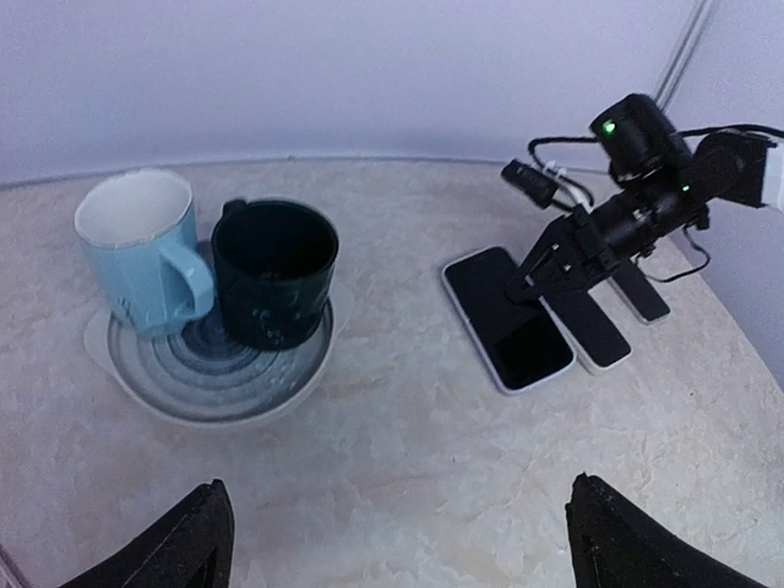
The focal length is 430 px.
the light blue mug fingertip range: 28.1 centimetres
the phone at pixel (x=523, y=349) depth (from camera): 38.5 centimetres
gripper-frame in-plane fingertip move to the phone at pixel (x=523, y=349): 12.0 centimetres to the right and 12.8 centimetres down
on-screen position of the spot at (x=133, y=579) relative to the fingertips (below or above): below
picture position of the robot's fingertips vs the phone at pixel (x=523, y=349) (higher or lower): lower
